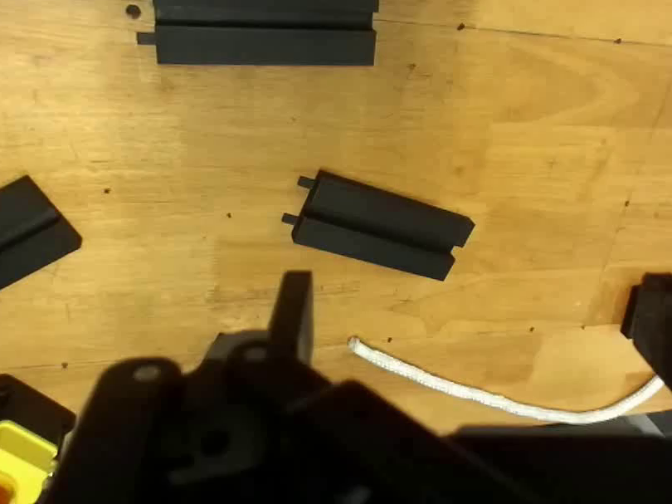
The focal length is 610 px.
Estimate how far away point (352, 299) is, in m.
0.558
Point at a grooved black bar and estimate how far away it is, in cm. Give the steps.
Location: (188, 44)
Edge pixels: (156, 43), (374, 50)
Apparent span = √((374 - 156)² + (50 - 43)²) = 218 px
Physical span ≈ 15.3 cm
Depth = focal length · physical span / apparent span = 610 · 15.3 / 218 = 42.8 cm
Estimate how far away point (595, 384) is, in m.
0.696
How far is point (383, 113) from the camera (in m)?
0.481
